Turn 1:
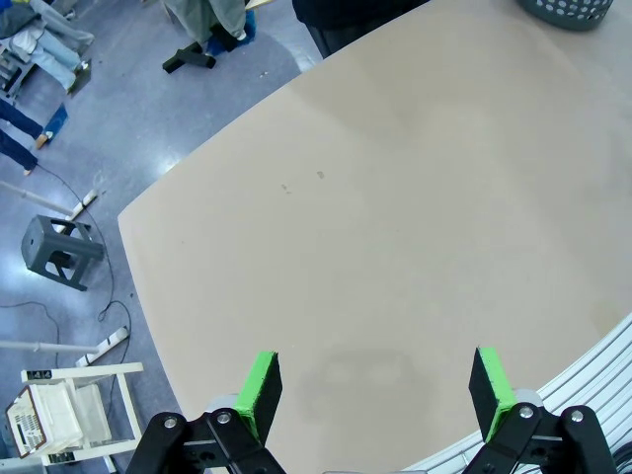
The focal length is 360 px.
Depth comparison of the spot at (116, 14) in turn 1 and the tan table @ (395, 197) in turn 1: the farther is the spot at (116, 14) in turn 1.
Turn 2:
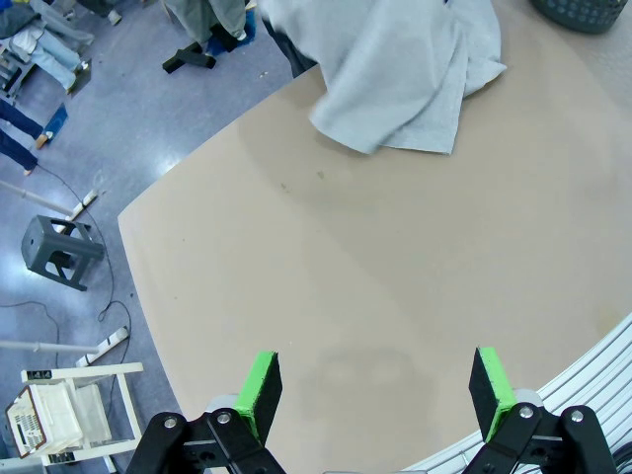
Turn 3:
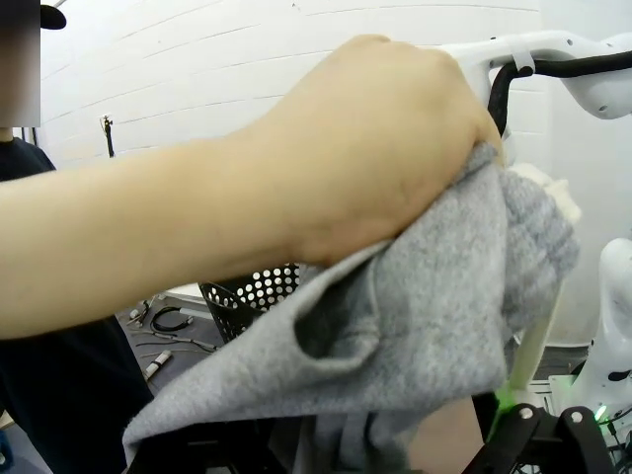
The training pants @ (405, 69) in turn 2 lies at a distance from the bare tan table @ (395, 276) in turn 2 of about 27 centimetres.
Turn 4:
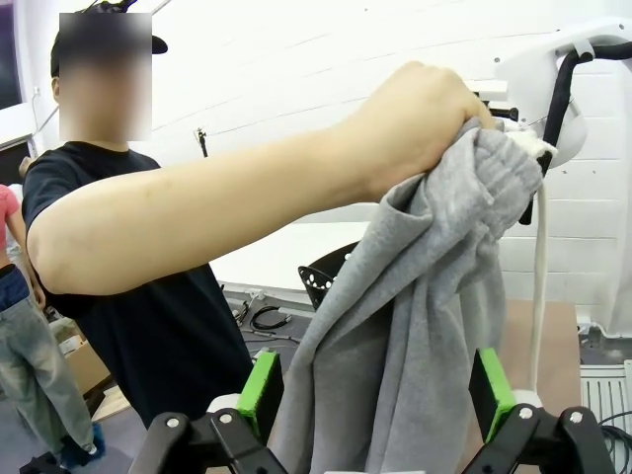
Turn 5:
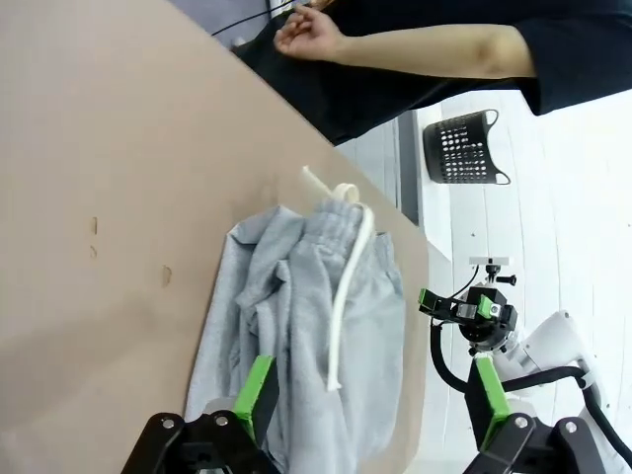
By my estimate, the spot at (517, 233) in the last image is 165 centimetres from the camera.
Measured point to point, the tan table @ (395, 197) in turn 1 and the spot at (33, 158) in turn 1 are 315 centimetres apart.
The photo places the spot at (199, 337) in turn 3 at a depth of 215 centimetres.
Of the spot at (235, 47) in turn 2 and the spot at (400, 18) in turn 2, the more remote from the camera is the spot at (235, 47) in turn 2.
